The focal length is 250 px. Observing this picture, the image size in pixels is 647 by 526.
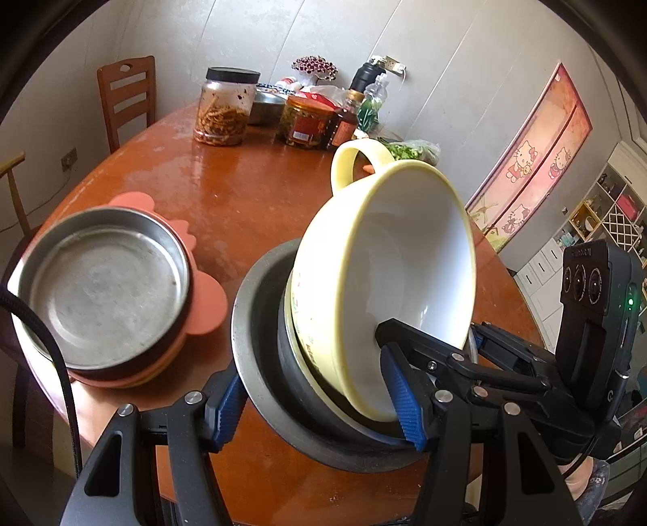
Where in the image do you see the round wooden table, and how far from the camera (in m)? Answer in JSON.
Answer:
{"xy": [227, 202], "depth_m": 0.267}

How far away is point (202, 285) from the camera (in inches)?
6.07

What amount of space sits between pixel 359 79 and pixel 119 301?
2.910 feet

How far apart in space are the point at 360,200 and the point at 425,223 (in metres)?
0.07

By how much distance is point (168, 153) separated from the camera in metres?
0.30

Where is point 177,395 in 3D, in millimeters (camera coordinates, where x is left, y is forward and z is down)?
(94, 131, 74)

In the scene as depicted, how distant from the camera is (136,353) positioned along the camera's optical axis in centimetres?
10.1

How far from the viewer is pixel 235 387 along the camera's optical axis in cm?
8.5

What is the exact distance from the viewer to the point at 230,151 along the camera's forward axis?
0.35 meters

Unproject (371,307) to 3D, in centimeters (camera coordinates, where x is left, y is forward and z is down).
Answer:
(-2.8, 13.4, 1.4)

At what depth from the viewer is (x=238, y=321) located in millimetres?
100

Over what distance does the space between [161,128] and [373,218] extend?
498 mm

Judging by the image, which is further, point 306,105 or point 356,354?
point 306,105

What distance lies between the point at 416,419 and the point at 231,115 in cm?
44.3

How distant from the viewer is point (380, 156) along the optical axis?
84 millimetres

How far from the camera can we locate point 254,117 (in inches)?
17.54

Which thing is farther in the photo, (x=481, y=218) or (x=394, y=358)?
(x=481, y=218)

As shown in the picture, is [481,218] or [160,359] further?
[481,218]
